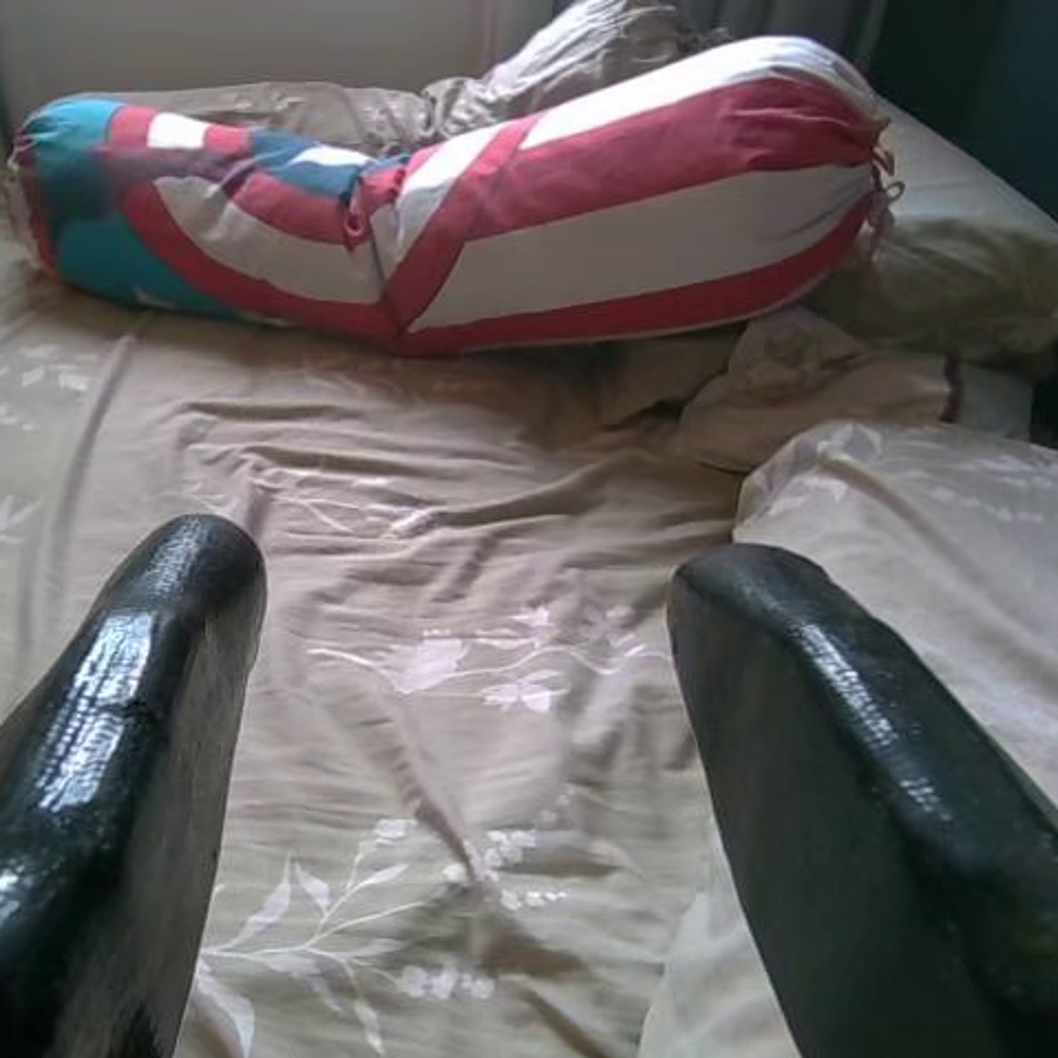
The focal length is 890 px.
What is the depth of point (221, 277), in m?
0.91
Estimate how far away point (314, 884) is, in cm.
44.4
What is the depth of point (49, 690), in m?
0.07
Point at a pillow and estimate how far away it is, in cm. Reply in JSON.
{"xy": [676, 199], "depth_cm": 69.2}
